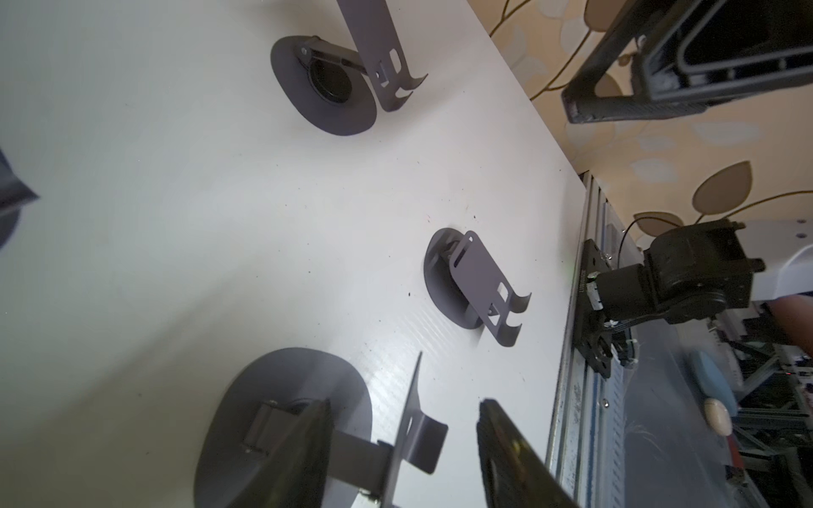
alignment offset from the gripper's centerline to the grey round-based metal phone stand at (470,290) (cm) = 5.2 right, 4.1 down
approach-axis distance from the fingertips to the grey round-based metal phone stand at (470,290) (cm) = 13.1
